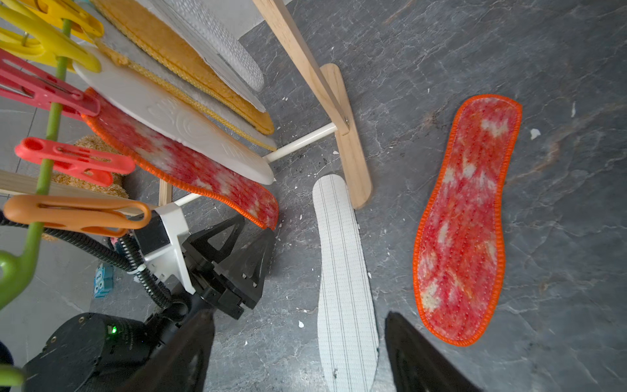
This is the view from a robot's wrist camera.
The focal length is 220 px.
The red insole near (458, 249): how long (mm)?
Probably 248 millimetres.
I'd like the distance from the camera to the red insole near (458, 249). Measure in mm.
226 millimetres, roughly.
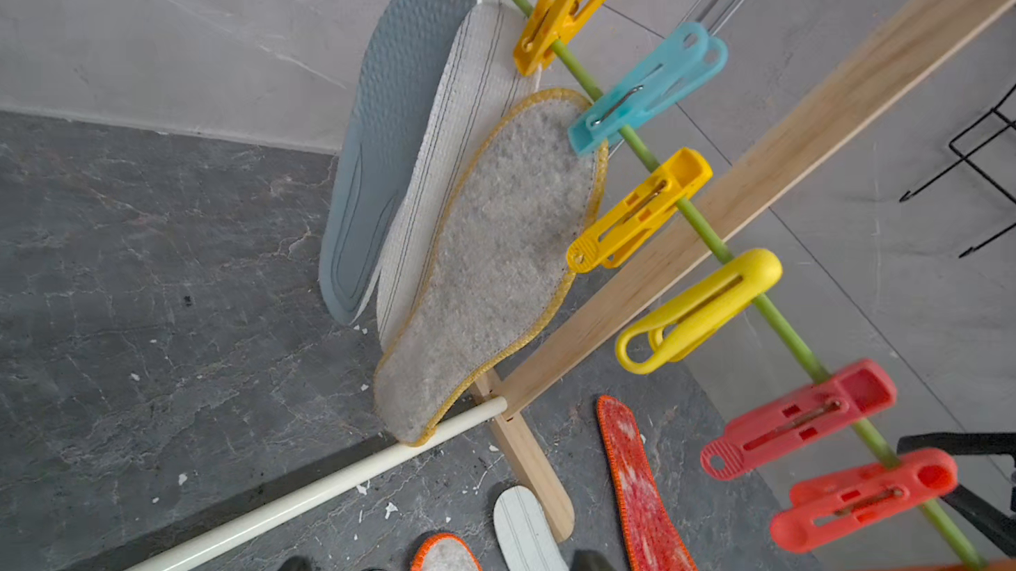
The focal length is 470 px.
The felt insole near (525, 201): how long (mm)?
Probably 204 millimetres.
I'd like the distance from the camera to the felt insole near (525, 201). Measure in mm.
208 millimetres, roughly.
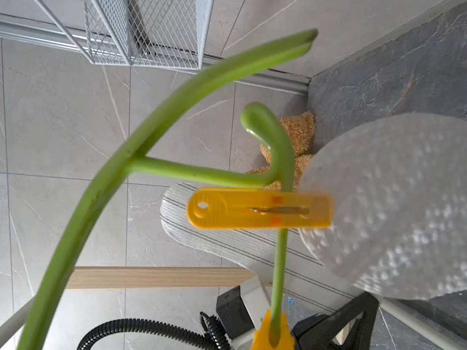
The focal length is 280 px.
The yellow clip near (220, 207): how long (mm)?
Probably 53 millimetres.
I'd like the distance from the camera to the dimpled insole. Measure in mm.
118 millimetres, roughly.
